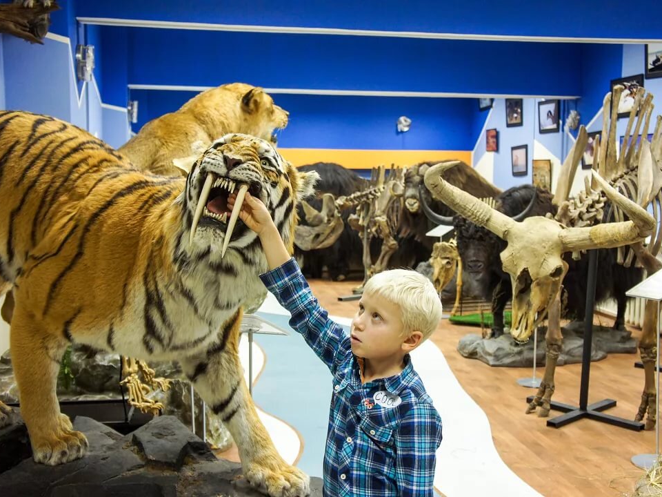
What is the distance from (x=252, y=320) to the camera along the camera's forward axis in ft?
11.2

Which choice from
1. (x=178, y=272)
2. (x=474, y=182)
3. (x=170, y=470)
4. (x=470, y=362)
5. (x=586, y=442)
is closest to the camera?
(x=178, y=272)

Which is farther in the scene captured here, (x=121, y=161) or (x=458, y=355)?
(x=458, y=355)

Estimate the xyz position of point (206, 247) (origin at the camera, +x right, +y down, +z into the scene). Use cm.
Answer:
(-33, 0, 191)

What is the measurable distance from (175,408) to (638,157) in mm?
3602

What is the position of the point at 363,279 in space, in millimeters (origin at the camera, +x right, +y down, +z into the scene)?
(470, 460, 10362)

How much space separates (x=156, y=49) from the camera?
247 inches

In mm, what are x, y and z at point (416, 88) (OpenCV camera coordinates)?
(797, -1499, 6608)

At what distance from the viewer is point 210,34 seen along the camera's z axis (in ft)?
20.4

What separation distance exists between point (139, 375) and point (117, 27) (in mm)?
5117

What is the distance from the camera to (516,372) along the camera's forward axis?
554cm

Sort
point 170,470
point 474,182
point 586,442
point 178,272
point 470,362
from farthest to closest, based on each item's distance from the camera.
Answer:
point 474,182 > point 470,362 > point 586,442 > point 170,470 > point 178,272

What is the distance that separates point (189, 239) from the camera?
191cm

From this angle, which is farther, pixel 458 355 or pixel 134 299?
pixel 458 355

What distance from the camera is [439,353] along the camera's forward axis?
236 inches

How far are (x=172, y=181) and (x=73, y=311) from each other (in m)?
0.58

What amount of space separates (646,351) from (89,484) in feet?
11.1

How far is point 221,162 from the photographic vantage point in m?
1.79

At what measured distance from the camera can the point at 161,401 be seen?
3752 millimetres

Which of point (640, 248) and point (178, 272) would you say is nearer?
point (178, 272)

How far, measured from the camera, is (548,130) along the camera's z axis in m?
8.39

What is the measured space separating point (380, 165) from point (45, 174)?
7330 mm

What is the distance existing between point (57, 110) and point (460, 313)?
15.6 ft
